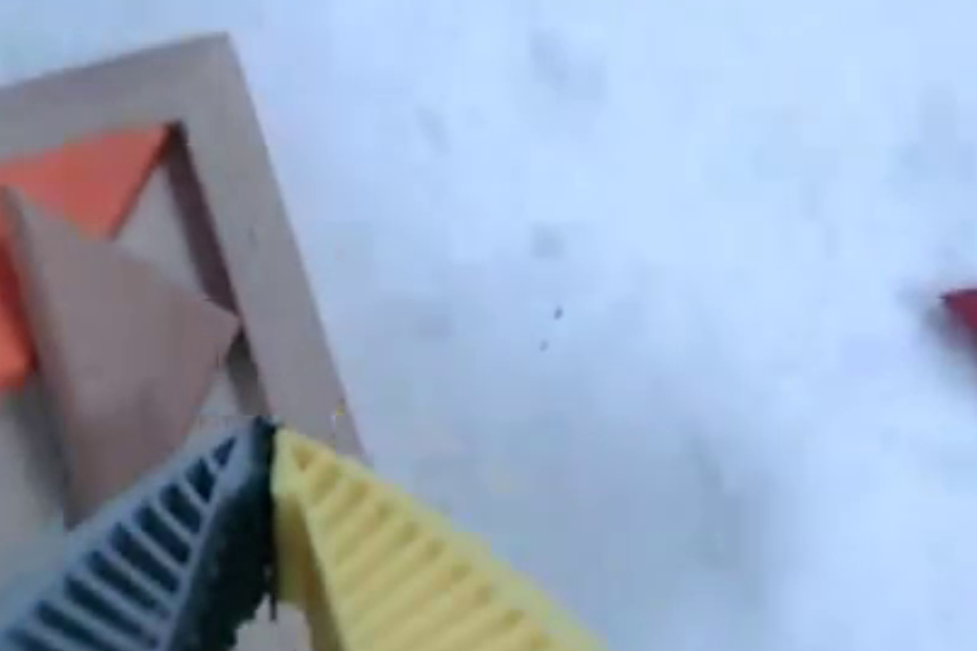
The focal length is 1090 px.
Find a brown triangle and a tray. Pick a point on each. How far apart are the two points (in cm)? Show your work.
Brown triangle: pixel (120, 346), depth ≈ 14.3 cm
Tray: pixel (263, 248), depth ≈ 14.9 cm
Gap in the image plane ≈ 2.2 cm
Depth gap = 14.9 − 14.3 = 0.6 cm
Total distance = √(gap in the image plane² + depth gap²) = √(2.2² + 0.6²) = 2.3 cm
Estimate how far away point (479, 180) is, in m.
0.161
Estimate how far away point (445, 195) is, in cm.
16.0
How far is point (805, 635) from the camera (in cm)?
16.2
